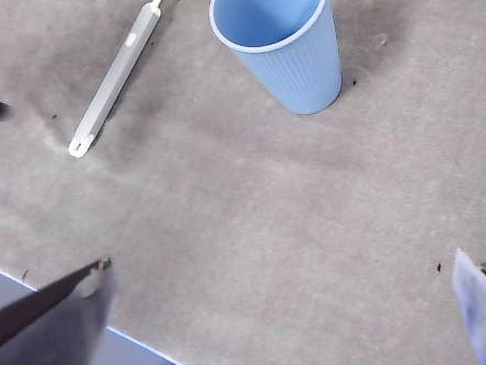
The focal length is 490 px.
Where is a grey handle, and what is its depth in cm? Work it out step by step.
Location: (136, 40)
Edges: (74, 156), (154, 6)
Span in the image = √((154 − 74)² + (156 − 6)²) = 170 px
Actual span ≈ 16.6 cm
Depth = focal length × actual span ÷ span in the image = 490 × 16.6 ÷ 170 = 47.8 cm
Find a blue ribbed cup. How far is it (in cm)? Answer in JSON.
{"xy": [270, 12], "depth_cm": 38.4}
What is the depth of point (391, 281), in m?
0.341
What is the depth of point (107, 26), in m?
0.518
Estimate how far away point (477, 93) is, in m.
0.371
